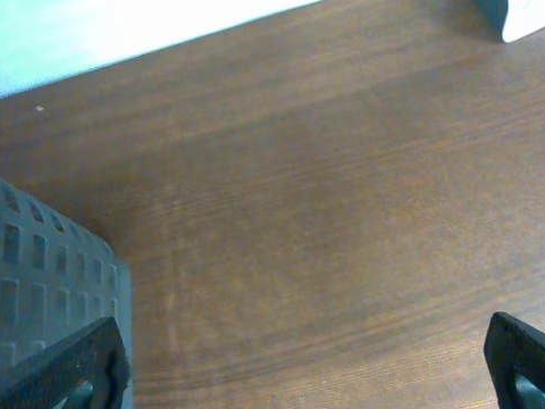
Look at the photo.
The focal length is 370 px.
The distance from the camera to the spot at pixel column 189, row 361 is 358mm.
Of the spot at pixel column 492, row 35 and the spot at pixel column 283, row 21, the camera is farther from the spot at pixel column 283, row 21.
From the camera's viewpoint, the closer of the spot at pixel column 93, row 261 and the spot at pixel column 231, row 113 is the spot at pixel column 93, row 261.
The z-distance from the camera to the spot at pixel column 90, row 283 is 314mm.
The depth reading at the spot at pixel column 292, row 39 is 462mm.
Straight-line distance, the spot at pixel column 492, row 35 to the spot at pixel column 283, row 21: 253mm.
